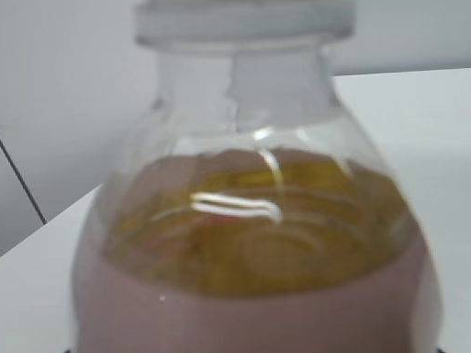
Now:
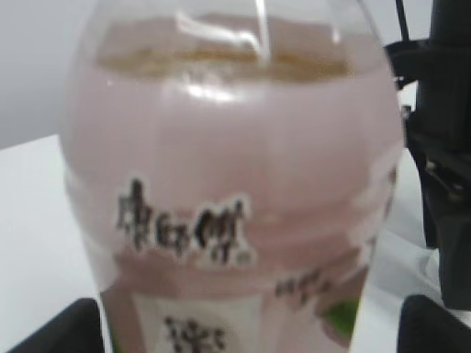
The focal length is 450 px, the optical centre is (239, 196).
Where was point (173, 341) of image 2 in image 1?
out of view
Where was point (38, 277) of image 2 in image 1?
out of view
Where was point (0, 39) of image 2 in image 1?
out of view
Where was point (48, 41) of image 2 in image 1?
out of view
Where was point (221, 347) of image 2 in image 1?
out of view
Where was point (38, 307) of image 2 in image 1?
out of view
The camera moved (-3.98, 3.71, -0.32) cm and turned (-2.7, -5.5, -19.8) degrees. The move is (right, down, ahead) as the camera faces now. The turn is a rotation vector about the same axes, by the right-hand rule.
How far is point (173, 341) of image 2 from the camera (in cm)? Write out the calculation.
Same point in image 1: out of view, so can't triangulate
Depth by eye ≈ 8.2 cm
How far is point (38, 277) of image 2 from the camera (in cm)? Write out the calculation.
Same point in image 1: out of view, so can't triangulate
Depth by eye ≈ 28.0 cm
